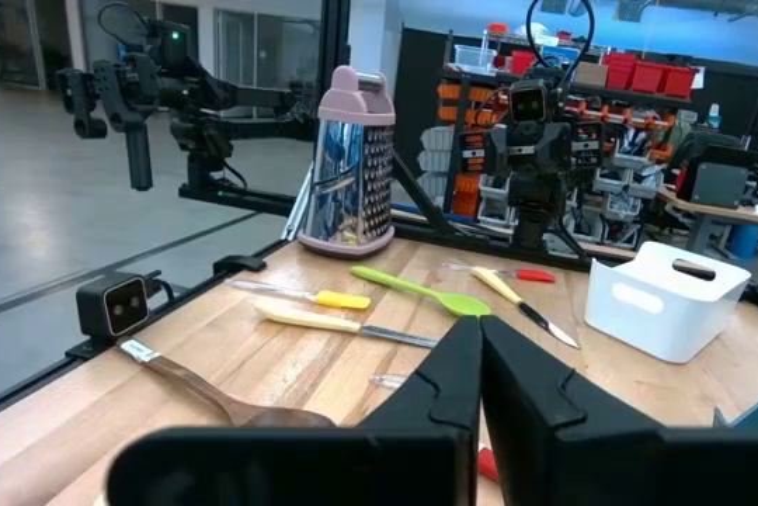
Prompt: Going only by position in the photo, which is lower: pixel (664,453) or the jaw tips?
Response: pixel (664,453)

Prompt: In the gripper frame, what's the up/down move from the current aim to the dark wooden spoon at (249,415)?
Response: down 169 mm

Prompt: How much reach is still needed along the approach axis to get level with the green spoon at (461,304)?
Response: 392 mm

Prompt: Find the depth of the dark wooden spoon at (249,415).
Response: 329 mm

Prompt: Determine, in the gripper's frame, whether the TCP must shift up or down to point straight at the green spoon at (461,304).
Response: down

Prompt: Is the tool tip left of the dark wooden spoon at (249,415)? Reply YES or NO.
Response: NO

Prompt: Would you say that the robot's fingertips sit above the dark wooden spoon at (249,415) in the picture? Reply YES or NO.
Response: YES

